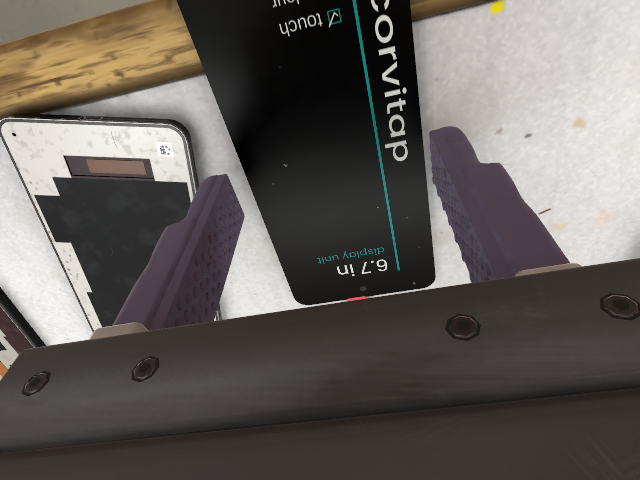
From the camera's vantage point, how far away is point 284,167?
0.17m

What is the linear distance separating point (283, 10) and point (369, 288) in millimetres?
129

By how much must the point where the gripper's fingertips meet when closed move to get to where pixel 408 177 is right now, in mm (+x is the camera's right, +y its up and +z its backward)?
(33, 2, -16)

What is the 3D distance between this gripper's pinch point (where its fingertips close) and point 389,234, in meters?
0.05

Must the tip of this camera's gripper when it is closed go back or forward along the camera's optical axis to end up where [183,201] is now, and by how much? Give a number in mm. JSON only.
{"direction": "forward", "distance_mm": 21}

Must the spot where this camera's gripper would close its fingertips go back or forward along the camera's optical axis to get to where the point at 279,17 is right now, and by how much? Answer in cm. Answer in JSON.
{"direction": "back", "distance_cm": 1.8}

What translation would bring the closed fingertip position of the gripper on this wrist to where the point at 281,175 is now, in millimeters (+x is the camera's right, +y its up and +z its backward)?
(-19, 3, -17)

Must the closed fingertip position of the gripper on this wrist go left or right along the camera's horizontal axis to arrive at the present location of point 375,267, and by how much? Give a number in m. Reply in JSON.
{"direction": "right", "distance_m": 0.023}

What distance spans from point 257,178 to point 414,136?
6.5 centimetres

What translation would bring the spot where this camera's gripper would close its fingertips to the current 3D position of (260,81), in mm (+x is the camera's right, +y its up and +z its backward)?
(-25, 33, 6)

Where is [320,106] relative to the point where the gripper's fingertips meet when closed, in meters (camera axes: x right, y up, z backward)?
(-0.003, 0.025, 0.001)

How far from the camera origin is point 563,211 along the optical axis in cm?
17.8

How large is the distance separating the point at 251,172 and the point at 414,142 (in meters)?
0.07

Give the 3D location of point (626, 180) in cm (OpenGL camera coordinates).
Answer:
(12.6, 2.4, -16.8)

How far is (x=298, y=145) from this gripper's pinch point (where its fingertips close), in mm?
20

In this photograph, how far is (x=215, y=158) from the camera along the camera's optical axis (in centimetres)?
16.8

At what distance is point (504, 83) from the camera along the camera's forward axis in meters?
0.15

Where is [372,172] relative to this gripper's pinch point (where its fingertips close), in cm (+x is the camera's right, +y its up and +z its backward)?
(1.8, 0.4, -1.5)

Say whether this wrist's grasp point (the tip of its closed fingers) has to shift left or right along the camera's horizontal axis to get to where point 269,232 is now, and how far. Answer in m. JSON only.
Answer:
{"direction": "left", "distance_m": 0.027}

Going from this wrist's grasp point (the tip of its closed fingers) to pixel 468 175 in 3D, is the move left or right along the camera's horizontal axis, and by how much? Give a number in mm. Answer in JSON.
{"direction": "right", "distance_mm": 36}
